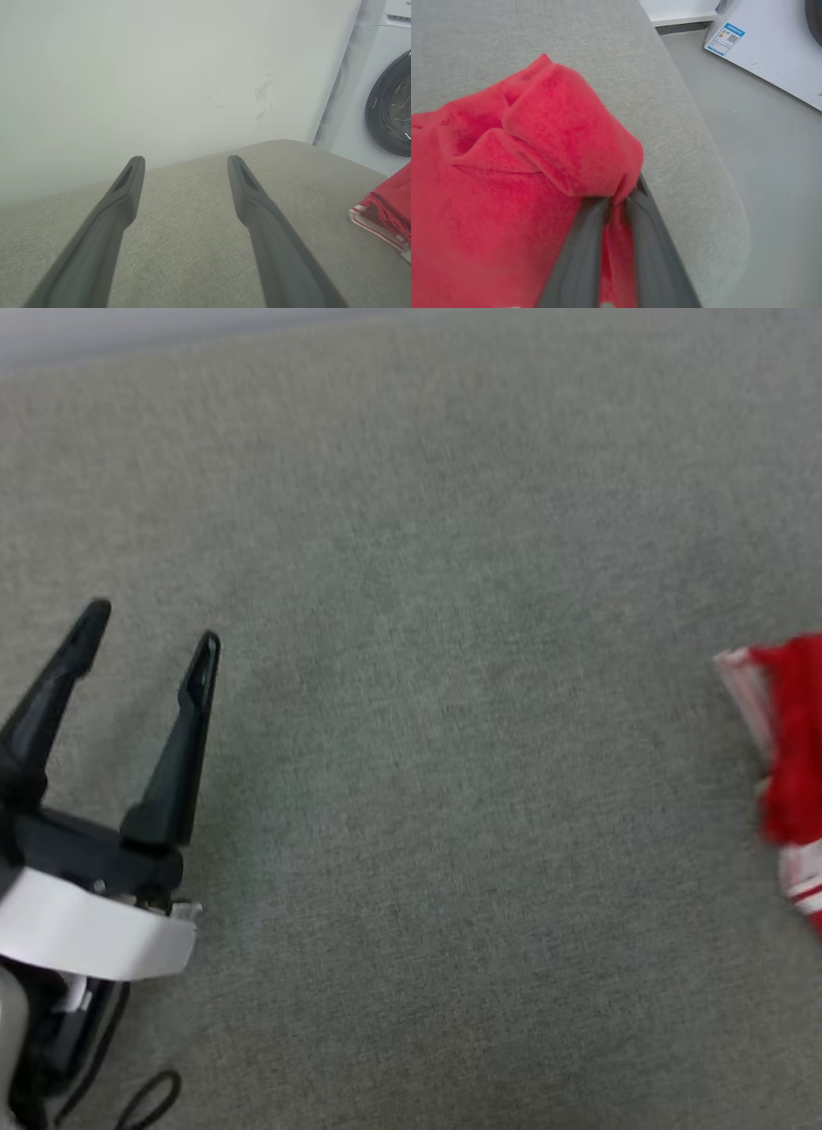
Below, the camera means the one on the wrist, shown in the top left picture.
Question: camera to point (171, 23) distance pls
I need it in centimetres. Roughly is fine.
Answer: 46 centimetres.

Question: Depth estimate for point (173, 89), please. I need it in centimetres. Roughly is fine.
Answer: 53 centimetres.

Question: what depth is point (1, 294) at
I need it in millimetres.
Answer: 169 millimetres.

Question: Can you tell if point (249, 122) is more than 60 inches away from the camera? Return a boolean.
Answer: False

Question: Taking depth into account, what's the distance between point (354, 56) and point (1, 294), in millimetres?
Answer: 1214 millimetres.

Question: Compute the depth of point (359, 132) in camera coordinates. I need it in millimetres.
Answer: 991 millimetres.

